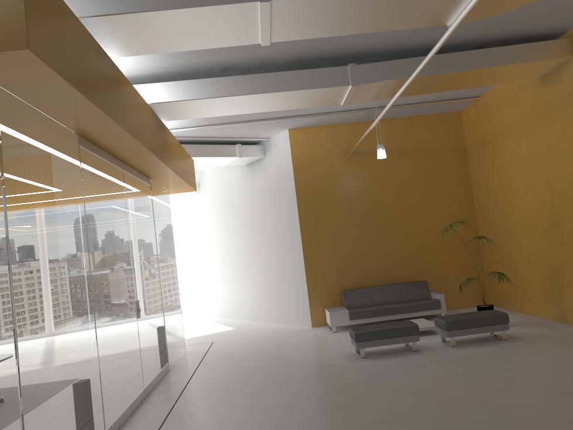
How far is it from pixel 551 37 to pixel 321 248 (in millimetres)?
6070

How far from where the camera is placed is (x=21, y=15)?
11.3ft

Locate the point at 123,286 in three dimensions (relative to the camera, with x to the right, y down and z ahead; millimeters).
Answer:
(-2106, 927, 6702)

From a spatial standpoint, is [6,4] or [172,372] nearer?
[6,4]

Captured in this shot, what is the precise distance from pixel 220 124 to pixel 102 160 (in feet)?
14.6

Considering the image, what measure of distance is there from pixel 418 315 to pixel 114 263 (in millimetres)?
6509

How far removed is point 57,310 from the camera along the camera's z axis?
180 inches

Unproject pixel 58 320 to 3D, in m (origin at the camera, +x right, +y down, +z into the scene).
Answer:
(-2.00, 0.93, 4.57)

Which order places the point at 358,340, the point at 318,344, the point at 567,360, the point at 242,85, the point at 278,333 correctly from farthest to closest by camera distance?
the point at 278,333, the point at 318,344, the point at 358,340, the point at 242,85, the point at 567,360

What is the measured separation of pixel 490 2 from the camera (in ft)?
17.8

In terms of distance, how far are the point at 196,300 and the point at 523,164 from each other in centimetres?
1121

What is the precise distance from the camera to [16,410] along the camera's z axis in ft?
12.3

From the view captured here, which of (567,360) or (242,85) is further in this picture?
(242,85)

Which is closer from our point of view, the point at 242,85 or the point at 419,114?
the point at 242,85

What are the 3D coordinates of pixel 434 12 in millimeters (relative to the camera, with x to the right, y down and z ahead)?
(1580, -2165, 5533)

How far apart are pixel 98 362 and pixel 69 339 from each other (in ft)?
2.59

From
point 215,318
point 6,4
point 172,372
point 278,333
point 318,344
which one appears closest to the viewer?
point 6,4

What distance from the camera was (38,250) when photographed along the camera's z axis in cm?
434

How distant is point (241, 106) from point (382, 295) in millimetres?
5435

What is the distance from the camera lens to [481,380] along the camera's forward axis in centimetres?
604

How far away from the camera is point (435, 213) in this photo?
11.8m

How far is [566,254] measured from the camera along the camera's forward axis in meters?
8.40

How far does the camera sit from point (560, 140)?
8194mm
